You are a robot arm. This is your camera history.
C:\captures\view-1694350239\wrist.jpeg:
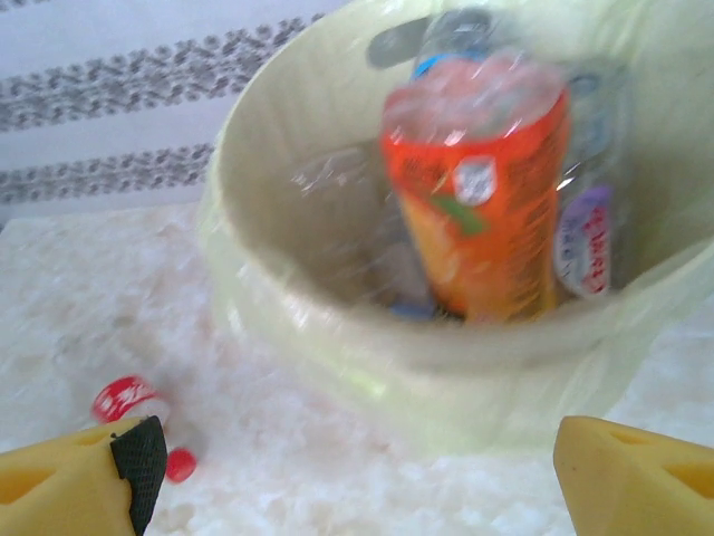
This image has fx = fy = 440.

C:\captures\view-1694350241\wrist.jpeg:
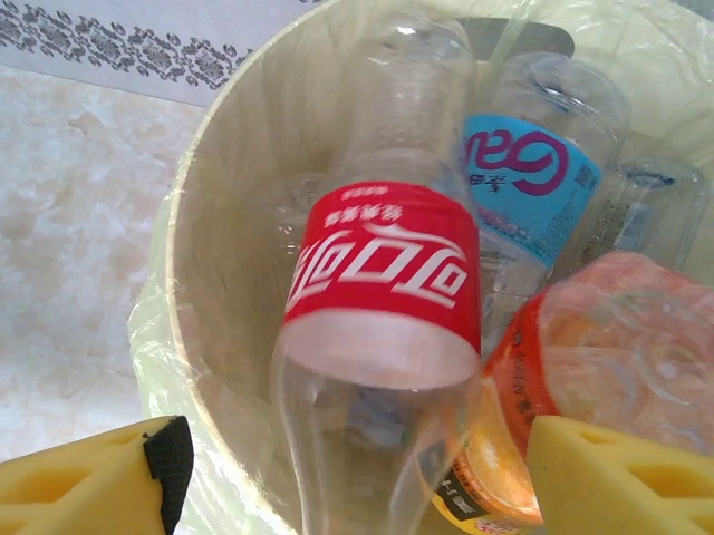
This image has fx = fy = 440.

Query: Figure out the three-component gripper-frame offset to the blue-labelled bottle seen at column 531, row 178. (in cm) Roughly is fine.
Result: right 7 cm / up 3 cm / forward 10 cm
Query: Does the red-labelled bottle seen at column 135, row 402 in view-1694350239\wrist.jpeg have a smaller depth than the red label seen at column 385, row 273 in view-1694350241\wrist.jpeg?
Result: no
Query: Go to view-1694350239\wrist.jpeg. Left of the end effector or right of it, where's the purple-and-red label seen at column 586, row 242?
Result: right
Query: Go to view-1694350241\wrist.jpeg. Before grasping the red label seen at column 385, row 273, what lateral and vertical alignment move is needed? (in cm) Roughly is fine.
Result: right 1 cm / up 2 cm
